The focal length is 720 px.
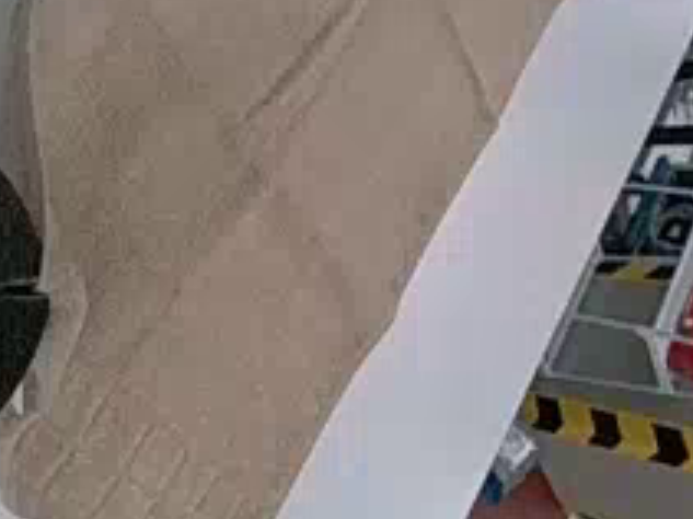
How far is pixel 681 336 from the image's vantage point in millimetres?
2001

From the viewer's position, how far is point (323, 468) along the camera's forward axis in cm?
45.7

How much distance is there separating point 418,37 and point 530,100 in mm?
168

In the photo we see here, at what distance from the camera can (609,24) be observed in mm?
731

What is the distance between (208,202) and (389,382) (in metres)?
0.206

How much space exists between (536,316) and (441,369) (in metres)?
0.156

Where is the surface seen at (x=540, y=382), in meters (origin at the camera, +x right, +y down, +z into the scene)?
(0.650, 0.421, 2.468)

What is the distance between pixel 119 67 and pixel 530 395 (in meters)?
2.320

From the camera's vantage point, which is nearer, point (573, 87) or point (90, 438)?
point (90, 438)

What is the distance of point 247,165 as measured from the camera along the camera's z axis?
1.259ft

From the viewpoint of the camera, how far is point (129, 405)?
34.1cm

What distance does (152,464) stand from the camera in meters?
0.352

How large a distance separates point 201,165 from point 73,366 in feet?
0.390

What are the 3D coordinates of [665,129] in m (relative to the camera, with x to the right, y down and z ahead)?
(0.974, -0.397, 2.298)

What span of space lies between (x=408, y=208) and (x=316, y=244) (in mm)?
96

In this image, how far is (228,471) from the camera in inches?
15.38

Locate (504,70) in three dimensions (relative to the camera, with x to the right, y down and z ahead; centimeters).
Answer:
(12.3, -14.9, 58.1)

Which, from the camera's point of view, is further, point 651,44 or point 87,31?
point 651,44

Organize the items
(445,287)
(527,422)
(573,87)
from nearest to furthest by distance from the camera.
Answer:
(445,287), (573,87), (527,422)

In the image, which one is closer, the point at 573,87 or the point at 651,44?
the point at 573,87

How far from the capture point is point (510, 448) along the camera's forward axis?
7.237ft

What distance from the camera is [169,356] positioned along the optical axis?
0.356m

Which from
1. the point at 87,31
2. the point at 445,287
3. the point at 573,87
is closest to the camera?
the point at 87,31
